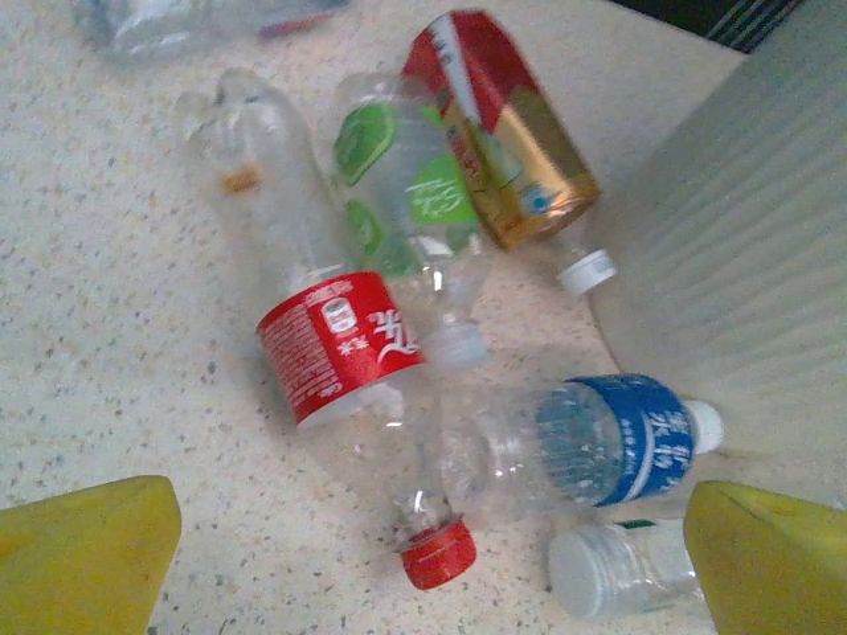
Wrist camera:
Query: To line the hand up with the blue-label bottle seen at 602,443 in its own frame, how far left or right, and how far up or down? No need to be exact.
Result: 8 cm right and 9 cm down.
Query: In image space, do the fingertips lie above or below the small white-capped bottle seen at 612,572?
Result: Above.
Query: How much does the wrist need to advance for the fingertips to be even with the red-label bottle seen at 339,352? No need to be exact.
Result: 10 cm.
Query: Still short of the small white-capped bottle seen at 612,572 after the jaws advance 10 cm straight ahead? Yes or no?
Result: No.
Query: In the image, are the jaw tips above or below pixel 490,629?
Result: Above.
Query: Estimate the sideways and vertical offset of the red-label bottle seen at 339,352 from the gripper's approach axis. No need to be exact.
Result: 4 cm left and 3 cm down.
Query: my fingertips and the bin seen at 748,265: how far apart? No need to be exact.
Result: 22 cm.
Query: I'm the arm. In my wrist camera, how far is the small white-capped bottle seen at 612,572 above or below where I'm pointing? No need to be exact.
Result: 13 cm down.
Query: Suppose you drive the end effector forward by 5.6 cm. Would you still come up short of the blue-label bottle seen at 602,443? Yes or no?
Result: Yes.
